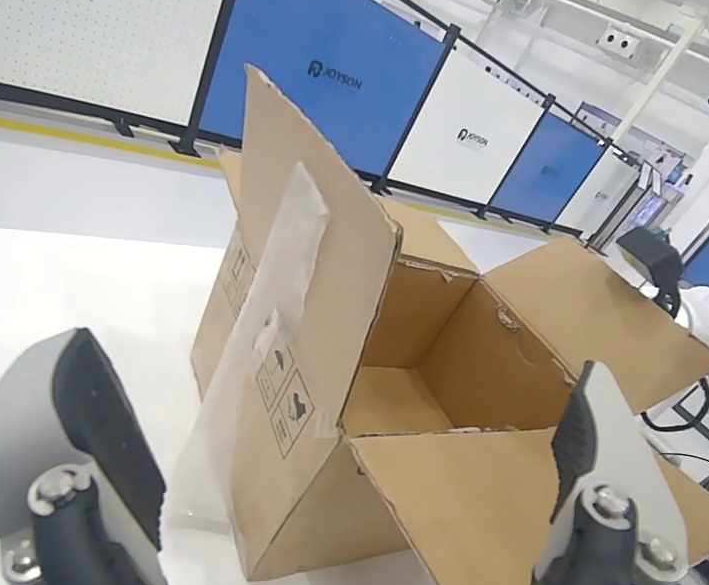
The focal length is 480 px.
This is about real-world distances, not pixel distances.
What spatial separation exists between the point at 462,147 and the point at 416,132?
20.30 inches

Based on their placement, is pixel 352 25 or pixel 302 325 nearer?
pixel 302 325

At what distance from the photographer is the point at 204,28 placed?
237.0 centimetres

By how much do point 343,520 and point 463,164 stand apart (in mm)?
4013

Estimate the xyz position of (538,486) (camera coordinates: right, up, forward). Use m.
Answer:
(0.106, -0.111, 0.265)

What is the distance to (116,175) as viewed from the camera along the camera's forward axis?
82.33 inches

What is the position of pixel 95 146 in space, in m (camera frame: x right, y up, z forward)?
(-1.195, 0.675, 2.214)

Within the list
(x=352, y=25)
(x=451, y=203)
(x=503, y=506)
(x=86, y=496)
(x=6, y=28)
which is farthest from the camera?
(x=451, y=203)

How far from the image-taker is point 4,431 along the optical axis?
0.260 ft

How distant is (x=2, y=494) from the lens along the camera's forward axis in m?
0.076

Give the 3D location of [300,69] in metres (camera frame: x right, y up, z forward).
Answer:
(-0.303, 1.244, 2.778)

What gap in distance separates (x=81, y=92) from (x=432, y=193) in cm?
264.2

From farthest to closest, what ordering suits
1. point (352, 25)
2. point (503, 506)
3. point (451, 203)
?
point (451, 203) → point (352, 25) → point (503, 506)

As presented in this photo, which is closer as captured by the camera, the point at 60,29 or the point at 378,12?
the point at 60,29

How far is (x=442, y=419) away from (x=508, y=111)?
12.717ft

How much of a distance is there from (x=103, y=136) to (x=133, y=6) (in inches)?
23.08

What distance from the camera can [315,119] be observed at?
3047mm

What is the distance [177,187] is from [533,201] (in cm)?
354.5

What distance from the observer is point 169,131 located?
2582 millimetres

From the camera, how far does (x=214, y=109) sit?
2.642 m

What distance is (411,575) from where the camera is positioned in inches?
14.83

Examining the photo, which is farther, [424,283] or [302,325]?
[424,283]

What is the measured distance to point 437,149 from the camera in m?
3.783
